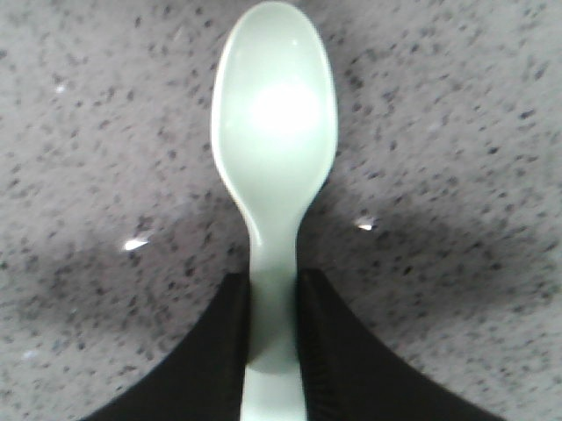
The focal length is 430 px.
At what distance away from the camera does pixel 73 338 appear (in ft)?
0.440

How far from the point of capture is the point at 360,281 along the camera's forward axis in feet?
0.430

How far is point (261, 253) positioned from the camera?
0.116 meters

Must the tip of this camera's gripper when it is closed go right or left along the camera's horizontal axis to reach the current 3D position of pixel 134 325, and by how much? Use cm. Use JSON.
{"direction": "left", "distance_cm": 4.2}

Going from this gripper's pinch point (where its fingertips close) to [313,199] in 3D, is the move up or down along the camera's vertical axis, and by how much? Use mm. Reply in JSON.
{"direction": "up", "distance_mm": 28}

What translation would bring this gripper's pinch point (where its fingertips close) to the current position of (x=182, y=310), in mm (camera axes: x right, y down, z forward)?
(-27, 6, 13)

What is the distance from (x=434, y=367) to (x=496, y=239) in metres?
0.045

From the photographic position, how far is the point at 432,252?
128 mm

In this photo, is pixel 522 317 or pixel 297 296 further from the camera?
pixel 522 317

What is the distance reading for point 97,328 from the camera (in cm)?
13.3

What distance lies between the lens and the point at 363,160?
129 millimetres

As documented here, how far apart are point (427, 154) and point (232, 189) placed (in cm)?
5.9

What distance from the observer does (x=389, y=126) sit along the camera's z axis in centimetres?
12.8

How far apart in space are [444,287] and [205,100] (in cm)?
8.9

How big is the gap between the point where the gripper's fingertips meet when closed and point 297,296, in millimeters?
10

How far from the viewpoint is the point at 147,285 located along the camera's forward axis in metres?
0.130

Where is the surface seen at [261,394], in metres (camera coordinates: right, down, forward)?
(-0.002, 0.052, 0.112)

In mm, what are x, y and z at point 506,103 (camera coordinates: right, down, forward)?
(68, -25, 127)

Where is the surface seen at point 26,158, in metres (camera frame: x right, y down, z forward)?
(-0.070, -0.010, 0.127)

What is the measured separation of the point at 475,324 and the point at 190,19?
0.404 ft

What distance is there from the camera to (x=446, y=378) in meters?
0.140

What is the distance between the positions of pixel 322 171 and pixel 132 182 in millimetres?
56

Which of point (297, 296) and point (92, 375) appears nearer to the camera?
point (297, 296)

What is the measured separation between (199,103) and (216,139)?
0.015 metres

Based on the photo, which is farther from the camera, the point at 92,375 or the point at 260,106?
the point at 92,375
